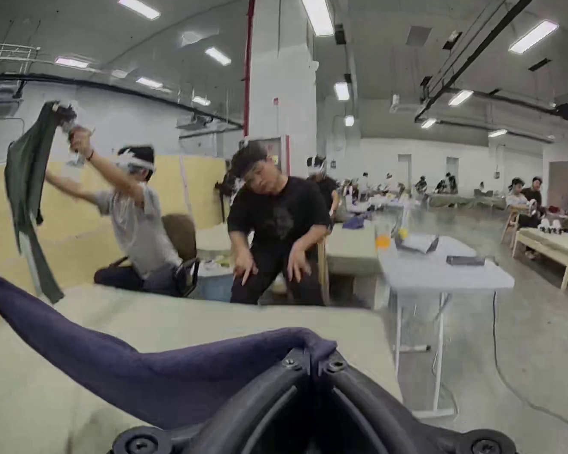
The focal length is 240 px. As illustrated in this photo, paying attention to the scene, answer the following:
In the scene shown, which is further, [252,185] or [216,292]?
[216,292]

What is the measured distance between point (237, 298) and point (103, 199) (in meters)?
1.00

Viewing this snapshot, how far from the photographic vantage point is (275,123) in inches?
150.91

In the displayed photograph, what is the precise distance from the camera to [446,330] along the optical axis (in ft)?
4.36

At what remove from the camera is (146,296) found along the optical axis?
1083 millimetres

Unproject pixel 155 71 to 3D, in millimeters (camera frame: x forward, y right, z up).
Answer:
(6469, -4431, 5196)

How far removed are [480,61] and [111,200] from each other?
8.90 m

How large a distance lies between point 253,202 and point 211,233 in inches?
54.01

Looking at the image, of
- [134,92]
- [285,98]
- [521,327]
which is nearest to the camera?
[521,327]

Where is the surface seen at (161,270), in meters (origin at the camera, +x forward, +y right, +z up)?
(1.317, -0.721, -0.242)

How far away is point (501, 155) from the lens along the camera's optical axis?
6.68 m

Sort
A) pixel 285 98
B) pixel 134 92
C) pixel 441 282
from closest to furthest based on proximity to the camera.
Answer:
pixel 441 282, pixel 285 98, pixel 134 92

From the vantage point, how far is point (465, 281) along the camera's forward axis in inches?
22.44

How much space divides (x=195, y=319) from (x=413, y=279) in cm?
79.9

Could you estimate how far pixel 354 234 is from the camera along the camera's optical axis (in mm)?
2201

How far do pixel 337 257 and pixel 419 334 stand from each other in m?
0.79

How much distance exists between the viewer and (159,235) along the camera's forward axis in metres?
1.34

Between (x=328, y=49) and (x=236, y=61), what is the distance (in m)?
2.92

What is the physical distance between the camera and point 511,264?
2.25 metres

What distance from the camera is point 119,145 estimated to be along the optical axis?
7744 mm

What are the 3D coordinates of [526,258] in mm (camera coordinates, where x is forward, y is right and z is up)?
(2343, 3506, -391)

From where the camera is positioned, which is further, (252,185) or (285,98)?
(285,98)
